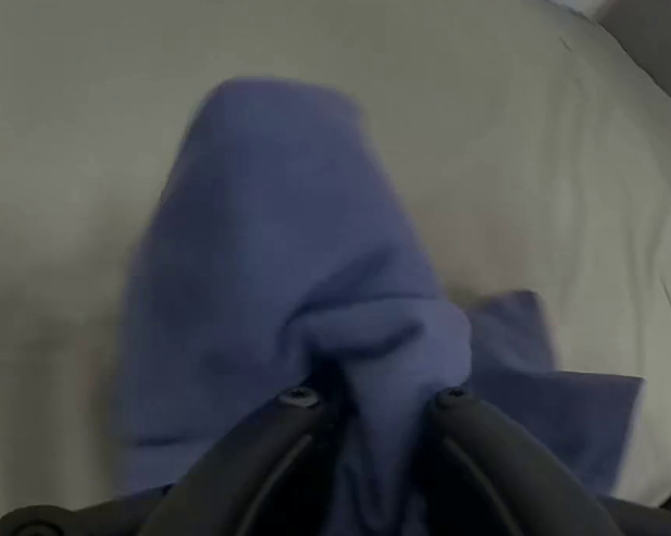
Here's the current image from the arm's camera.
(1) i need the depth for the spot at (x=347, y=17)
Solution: 19.5 inches
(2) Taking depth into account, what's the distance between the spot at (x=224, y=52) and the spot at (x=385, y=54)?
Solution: 8.2 inches
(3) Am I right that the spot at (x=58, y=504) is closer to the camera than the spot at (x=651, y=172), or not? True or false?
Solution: true
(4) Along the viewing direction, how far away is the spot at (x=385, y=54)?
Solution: 19.0 inches
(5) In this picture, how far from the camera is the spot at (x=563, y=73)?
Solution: 28.0 inches
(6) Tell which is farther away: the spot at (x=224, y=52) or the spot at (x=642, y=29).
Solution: the spot at (x=642, y=29)
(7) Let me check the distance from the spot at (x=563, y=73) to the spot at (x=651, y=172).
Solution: 10.2 inches
